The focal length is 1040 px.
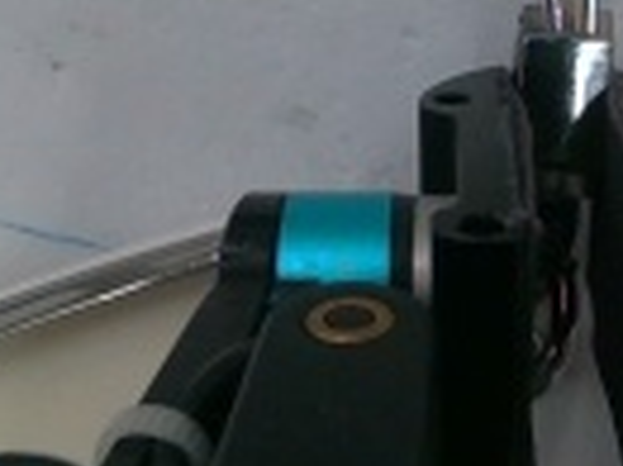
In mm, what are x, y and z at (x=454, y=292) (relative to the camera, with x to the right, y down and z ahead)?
(10, 4, 75)

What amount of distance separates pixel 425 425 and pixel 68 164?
0.074m

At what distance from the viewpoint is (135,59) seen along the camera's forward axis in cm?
12.1

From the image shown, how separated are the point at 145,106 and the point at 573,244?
0.054 meters

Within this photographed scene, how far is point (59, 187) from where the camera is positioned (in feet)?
0.414

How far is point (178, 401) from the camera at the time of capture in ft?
0.241

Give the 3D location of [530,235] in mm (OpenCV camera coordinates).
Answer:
(16, 0, 73)

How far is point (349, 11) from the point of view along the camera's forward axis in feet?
0.372

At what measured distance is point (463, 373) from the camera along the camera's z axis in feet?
0.252

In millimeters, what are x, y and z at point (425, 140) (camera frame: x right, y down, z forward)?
(10, -8, 89)

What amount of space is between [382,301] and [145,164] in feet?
0.185

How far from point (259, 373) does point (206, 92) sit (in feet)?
0.189

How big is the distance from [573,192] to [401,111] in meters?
0.030

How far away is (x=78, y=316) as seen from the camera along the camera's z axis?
128 millimetres

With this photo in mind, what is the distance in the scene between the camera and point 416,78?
113 millimetres

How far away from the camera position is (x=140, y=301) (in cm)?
12.5

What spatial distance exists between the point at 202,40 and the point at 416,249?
0.050 meters

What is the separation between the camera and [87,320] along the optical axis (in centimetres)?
12.8
